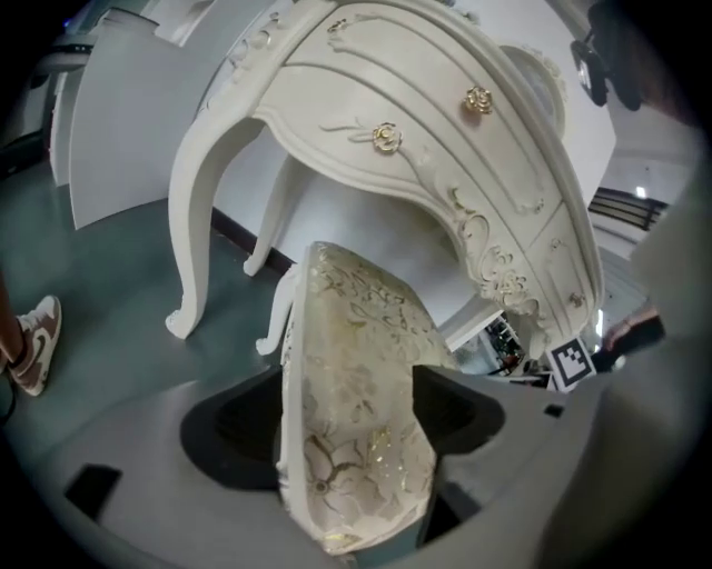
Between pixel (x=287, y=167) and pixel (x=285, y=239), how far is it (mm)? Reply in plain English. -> Measured point to point, pixel (x=285, y=239) and pixel (x=287, y=167) are 364 millimeters apart.
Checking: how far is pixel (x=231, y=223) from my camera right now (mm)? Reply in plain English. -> From the lens, pixel (x=231, y=223) is about 765 millimeters away.
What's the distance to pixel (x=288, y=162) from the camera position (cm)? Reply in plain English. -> The z-distance from the camera to pixel (x=288, y=162) is 40.9 centimeters.
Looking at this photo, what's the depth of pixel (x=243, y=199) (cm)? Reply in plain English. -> Along the camera's viewing axis, pixel (x=243, y=199) is 67.5 centimeters out.
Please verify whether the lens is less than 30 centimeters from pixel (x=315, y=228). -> No
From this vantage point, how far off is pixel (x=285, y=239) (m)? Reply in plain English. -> Pixel (x=285, y=239) has a depth from the camera of 0.729 meters.
